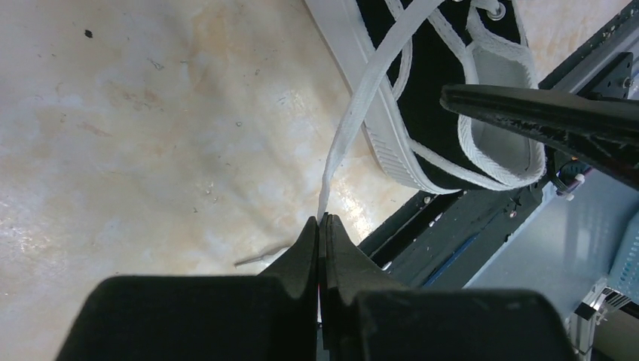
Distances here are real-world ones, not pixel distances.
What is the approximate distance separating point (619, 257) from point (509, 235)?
1.505 feet

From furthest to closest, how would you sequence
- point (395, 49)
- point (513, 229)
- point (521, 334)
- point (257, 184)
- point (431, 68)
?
1. point (513, 229)
2. point (257, 184)
3. point (431, 68)
4. point (395, 49)
5. point (521, 334)

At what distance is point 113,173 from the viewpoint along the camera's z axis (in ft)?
0.492

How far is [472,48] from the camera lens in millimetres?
147

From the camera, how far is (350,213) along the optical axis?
0.787 ft

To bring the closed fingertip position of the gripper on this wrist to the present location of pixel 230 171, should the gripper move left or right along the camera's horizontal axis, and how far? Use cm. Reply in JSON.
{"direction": "left", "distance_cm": 5.2}

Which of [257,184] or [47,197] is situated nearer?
[47,197]

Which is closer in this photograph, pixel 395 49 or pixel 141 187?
pixel 395 49

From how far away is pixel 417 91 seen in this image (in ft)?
0.523

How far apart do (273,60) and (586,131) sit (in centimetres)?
13.9

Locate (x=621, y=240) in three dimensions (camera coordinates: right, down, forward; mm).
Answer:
(579, 117, 629)

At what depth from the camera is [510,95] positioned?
0.341 feet

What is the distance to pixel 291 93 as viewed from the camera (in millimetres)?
183

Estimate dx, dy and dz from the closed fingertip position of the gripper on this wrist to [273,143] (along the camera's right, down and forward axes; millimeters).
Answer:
(-29, -41, 39)

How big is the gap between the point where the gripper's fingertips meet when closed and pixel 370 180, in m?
0.097

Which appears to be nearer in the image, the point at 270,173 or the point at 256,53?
the point at 256,53

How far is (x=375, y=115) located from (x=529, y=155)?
0.091 metres

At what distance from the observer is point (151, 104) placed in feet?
0.488

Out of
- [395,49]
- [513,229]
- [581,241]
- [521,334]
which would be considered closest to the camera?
[521,334]

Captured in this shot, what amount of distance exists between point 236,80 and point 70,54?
0.067m

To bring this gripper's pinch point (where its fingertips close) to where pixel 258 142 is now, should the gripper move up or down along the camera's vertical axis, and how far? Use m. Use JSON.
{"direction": "up", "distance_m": 0.041}

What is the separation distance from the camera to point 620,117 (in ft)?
0.273

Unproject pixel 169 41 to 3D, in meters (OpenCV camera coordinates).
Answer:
(-0.069, -0.062, 0.144)

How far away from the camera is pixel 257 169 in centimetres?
18.8

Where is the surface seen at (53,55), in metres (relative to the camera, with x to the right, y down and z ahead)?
(-0.106, -0.049, 0.126)
